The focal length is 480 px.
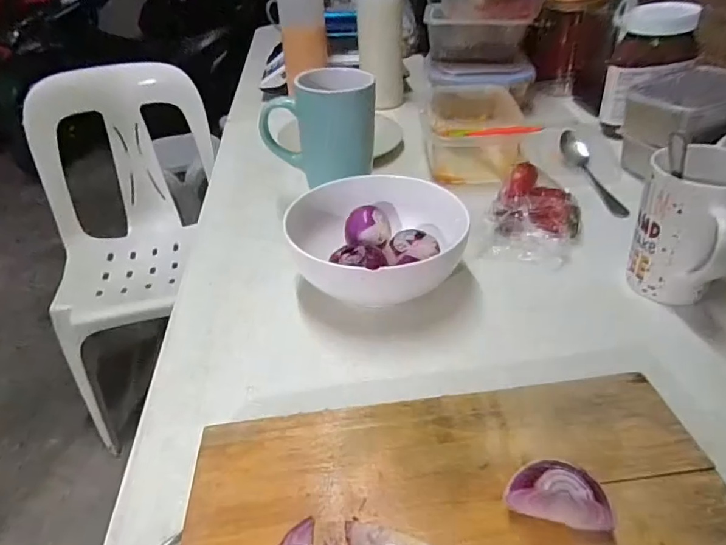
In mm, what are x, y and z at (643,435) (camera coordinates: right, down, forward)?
(180, 105, 306)

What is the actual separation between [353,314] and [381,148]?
344 mm

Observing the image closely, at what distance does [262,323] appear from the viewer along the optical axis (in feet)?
1.481

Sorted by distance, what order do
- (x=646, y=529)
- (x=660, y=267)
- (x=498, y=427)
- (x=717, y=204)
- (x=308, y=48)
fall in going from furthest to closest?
(x=308, y=48) > (x=660, y=267) > (x=717, y=204) > (x=498, y=427) > (x=646, y=529)

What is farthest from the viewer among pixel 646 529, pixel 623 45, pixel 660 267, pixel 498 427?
pixel 623 45

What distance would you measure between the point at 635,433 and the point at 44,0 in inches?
100.44

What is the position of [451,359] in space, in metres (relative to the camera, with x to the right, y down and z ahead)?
(0.076, 0.075, 0.412)

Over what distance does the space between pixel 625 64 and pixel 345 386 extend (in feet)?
1.997

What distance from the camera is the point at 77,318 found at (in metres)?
0.961

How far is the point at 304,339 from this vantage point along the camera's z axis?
43.4cm

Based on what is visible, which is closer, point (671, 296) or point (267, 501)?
point (267, 501)

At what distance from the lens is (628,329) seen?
43.0cm

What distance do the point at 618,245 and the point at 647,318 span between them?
0.360 feet

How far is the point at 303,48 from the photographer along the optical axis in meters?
0.823

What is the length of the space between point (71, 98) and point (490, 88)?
91.0 cm

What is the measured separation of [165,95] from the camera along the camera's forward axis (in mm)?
1119

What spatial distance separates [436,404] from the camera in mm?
342

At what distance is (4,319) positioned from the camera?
151.6 cm

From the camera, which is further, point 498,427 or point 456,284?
point 456,284

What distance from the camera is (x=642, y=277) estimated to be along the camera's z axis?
444 mm

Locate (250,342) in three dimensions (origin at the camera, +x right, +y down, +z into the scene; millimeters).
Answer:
(-101, 63, 430)

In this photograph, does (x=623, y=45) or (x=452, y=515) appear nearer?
(x=452, y=515)

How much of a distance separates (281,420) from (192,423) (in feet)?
0.255
